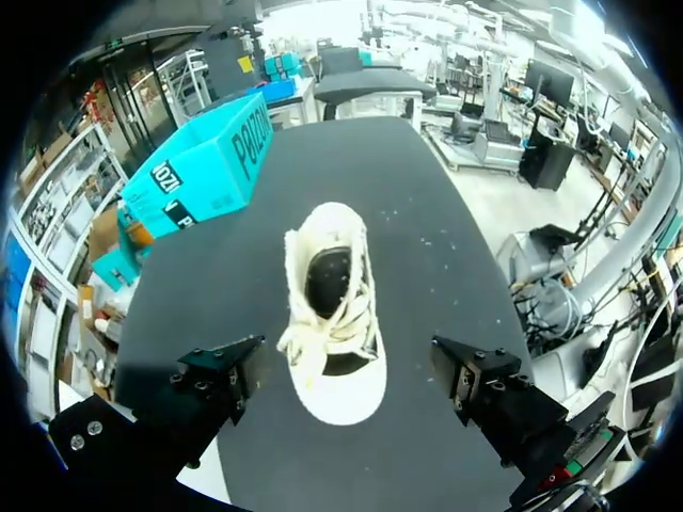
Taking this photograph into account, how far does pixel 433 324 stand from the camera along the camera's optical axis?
0.25 metres

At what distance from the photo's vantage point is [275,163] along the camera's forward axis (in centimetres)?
49.5

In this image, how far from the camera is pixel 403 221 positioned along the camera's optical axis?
1.132 feet

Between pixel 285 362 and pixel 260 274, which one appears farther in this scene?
pixel 260 274

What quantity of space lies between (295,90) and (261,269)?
1.47 meters

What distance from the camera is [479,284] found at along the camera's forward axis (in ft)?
0.89

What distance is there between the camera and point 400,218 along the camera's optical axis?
34.9 cm

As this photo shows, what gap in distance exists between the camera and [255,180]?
0.46m

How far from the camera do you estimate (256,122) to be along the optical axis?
18.83 inches

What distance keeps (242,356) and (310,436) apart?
18.0 centimetres

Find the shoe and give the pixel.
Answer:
(332, 308)

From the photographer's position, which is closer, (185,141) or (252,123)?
(252,123)

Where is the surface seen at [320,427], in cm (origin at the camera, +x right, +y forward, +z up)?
(-2.8, 18.9, -17.2)

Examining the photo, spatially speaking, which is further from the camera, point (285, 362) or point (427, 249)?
point (427, 249)

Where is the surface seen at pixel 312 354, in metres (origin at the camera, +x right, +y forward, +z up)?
(-0.029, 0.170, -0.074)

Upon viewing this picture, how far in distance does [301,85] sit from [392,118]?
124.6 centimetres

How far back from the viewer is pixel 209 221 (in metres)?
0.40

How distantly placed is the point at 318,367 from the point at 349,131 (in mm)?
618
